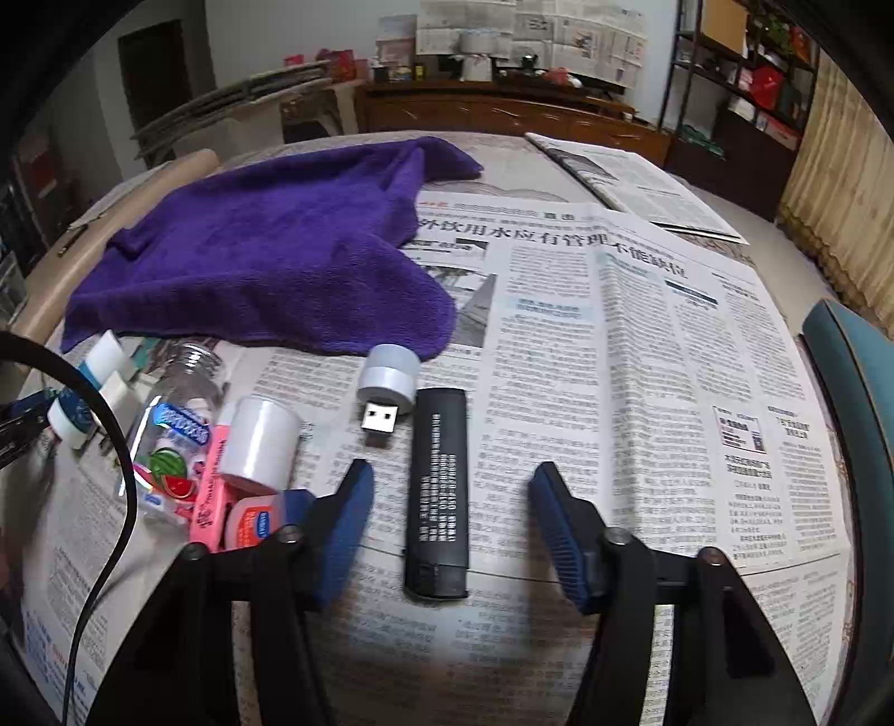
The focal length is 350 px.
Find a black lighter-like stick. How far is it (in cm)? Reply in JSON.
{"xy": [439, 492], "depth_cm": 11.1}
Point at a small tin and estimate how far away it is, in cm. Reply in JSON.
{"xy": [252, 522], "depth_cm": 9.4}
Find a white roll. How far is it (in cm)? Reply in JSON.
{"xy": [260, 442], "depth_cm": 10.5}
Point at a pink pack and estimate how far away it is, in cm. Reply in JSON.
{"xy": [210, 481], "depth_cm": 10.7}
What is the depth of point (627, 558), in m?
0.064
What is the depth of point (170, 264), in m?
0.217
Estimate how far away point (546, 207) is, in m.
0.247
